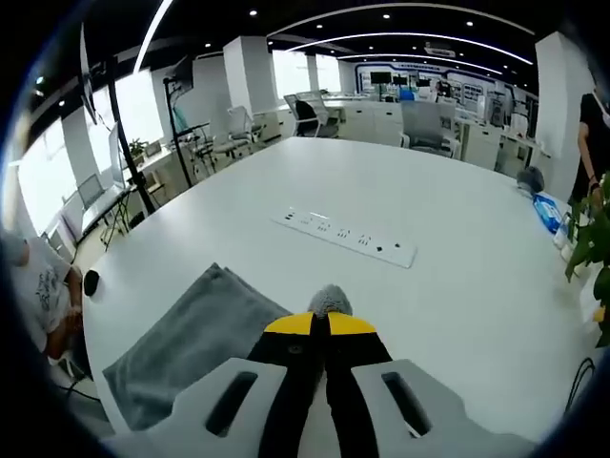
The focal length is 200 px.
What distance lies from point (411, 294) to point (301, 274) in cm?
16.8

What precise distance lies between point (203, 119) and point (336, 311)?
498.7cm

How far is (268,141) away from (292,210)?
4.044 meters

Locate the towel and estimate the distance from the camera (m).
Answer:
[190,339], 0.213 m

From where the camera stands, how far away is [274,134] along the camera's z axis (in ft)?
12.639

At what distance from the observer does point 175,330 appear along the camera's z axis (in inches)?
8.69

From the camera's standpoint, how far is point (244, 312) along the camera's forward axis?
25.3 centimetres

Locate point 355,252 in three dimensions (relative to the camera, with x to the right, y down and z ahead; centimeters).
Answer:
(6.7, 5.0, 32.9)

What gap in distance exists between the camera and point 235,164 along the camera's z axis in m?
0.776

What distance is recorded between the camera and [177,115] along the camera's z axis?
4.218 ft

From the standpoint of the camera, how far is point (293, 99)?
7.065ft

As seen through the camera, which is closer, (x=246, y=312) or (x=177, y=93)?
(x=246, y=312)

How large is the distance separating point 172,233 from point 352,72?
741.9 centimetres

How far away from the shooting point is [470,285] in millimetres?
235

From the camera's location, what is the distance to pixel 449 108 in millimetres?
1594

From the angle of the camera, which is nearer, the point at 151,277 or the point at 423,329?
the point at 423,329

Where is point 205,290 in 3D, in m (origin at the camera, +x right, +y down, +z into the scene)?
(-0.180, 0.111, 0.281)
